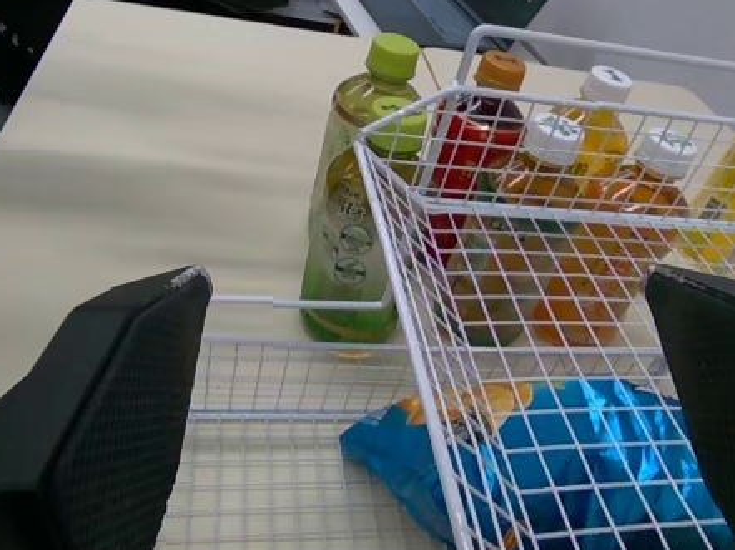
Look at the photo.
Looking through the camera, the white cap at (551, 135) is about 32.9 centimeters away.
Measured across, the green cap at (396, 55) comes to 2.3 centimeters.
From the lens, the green cap at (396, 55) is about 30.7 centimeters away.
